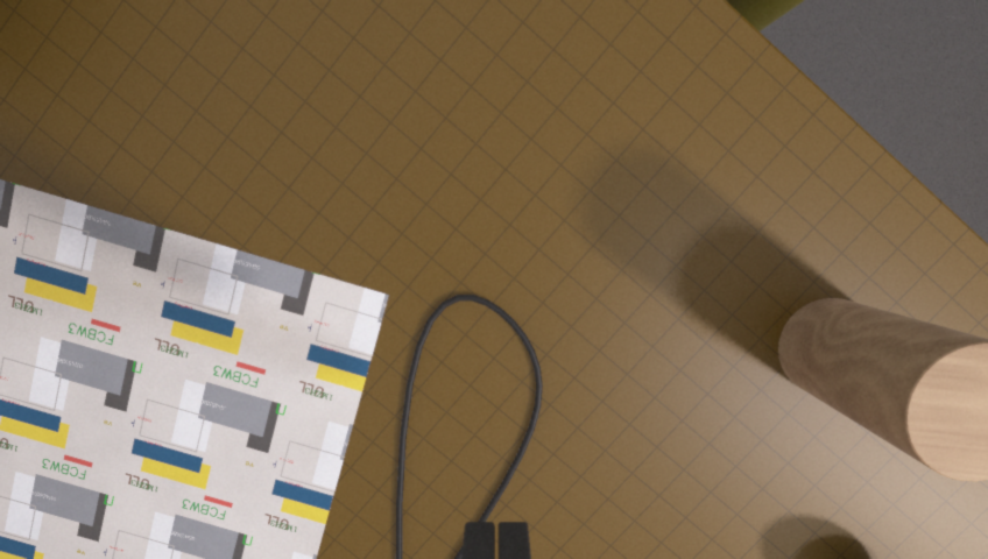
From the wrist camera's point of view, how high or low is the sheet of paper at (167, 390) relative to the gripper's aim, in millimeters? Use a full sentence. To line the gripper up with the sheet of paper at (167, 390) in its own frame, it must move 13 mm up.
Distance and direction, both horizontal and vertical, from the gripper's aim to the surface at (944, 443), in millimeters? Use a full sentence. The alignment correction needed for the surface at (944, 443) in the gripper's own frame is 147 mm to the right and 29 mm up.
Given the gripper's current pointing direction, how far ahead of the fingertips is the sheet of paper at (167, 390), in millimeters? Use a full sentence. To be level with the sheet of paper at (167, 390), the gripper must still advance 99 mm.
